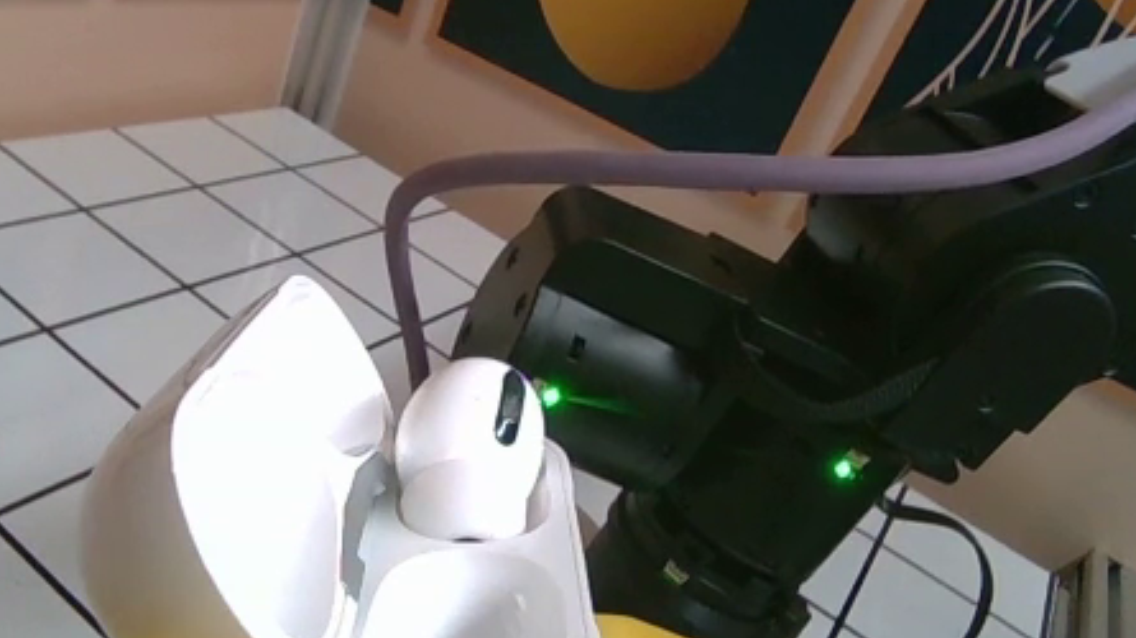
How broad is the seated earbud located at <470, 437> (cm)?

1.5 centimetres.

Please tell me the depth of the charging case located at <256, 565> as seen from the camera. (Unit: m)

0.068 metres.

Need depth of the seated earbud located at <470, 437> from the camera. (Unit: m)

0.097 metres.

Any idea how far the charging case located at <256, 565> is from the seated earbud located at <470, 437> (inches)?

1.3 inches.

